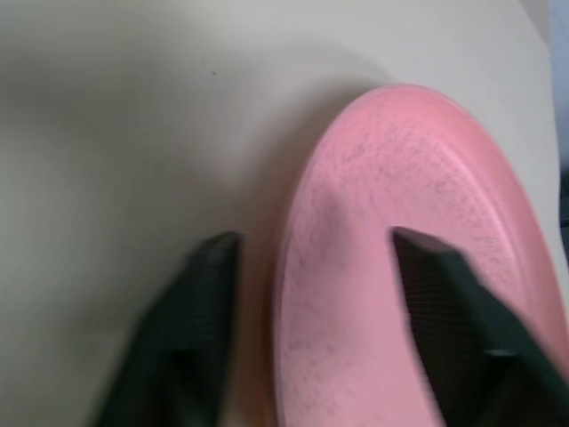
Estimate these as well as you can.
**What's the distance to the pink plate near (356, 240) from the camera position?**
about 5.2 in

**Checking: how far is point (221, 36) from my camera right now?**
about 4.8 in

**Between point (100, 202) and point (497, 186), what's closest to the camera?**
point (100, 202)

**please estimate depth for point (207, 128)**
about 4.3 in

